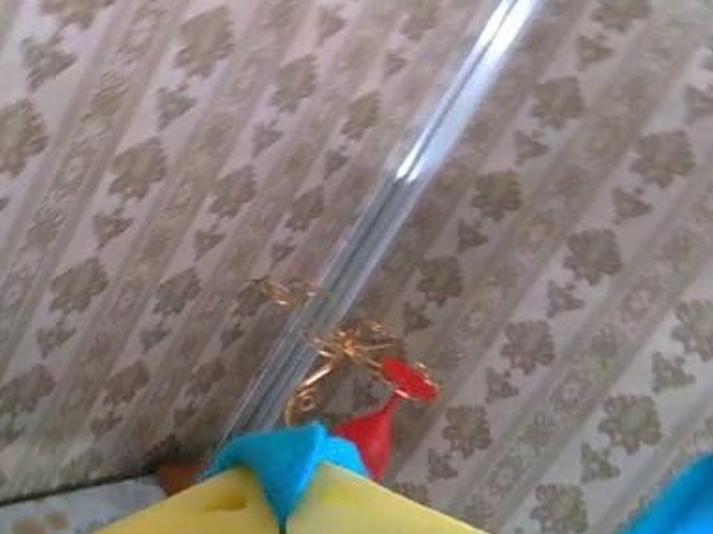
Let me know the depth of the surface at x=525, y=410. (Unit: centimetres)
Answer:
92.5
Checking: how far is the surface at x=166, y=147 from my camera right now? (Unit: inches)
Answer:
26.5
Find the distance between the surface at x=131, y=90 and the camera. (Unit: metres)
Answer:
0.601
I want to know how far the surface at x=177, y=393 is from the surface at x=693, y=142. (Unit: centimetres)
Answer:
68.9
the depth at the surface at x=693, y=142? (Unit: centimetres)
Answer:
85.0
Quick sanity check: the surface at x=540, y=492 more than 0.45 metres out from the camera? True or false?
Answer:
True.
